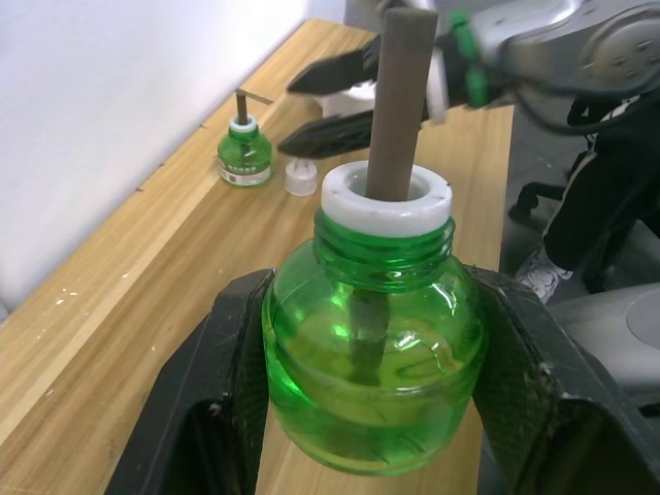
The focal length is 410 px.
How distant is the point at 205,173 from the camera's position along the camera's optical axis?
36.6 cm

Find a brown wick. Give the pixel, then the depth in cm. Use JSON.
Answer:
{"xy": [402, 103], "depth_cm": 6.2}

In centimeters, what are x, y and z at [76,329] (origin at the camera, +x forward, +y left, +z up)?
(26.4, 16.4, -5.5)

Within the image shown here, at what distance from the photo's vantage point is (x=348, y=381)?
2.68 inches

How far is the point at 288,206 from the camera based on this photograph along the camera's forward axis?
34.4 centimetres

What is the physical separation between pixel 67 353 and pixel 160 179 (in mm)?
165

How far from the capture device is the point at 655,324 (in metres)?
0.313

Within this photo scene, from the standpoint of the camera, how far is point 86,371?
0.806ft

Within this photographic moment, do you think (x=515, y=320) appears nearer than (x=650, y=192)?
Yes

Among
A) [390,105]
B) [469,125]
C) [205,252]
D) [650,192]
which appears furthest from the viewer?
[650,192]

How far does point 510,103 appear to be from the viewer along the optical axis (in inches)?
10.69

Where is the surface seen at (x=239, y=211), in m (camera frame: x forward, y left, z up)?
(0.337, 0.073, 0.028)

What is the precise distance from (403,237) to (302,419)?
0.128ft

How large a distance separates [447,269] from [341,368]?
0.026m

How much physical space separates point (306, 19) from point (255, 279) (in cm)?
60.7

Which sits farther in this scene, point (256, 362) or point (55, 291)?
point (55, 291)

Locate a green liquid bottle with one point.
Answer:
(371, 362)

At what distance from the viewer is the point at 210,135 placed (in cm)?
40.1

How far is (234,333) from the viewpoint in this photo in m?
0.068
